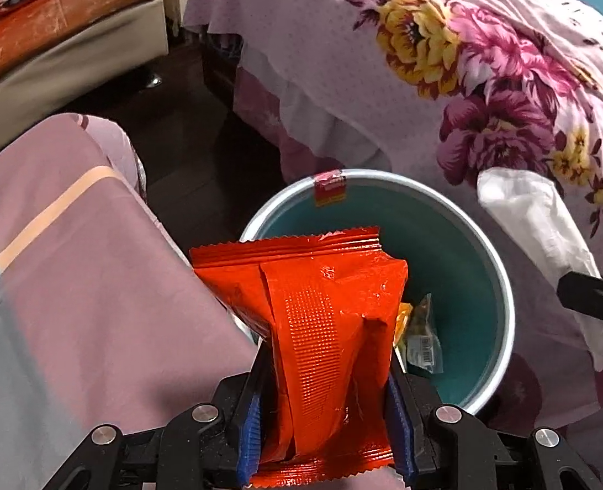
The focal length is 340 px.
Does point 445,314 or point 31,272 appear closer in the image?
point 31,272

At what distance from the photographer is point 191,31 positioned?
0.56m

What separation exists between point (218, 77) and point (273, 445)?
827mm

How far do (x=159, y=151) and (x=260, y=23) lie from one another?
59.4 cm

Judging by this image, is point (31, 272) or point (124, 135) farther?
point (124, 135)

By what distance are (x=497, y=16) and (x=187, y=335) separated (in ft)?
1.38

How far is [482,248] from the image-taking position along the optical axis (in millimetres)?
276

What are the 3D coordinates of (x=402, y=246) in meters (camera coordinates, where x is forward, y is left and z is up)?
(0.356, -0.109, 0.000)

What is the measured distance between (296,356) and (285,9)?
44.2 cm

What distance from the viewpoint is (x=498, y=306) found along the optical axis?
0.25 m

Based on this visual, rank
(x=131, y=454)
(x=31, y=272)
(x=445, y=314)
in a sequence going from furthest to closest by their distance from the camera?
(x=445, y=314) > (x=31, y=272) > (x=131, y=454)

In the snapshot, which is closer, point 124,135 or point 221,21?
point 124,135

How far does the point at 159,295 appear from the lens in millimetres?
172

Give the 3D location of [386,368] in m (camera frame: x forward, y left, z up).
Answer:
(0.091, -0.024, -0.035)

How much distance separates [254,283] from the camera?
0.10 meters

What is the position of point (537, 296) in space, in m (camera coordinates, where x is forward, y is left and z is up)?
(0.292, -0.248, -0.051)

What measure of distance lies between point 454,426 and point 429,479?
15 millimetres

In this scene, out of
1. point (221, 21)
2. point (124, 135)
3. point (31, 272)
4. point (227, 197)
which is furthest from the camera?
point (227, 197)

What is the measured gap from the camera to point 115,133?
0.36 metres

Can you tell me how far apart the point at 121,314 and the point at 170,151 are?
0.84 meters

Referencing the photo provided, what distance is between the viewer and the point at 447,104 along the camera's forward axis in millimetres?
291

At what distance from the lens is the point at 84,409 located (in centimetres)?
13.5

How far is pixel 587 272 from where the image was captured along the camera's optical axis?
4.86 inches
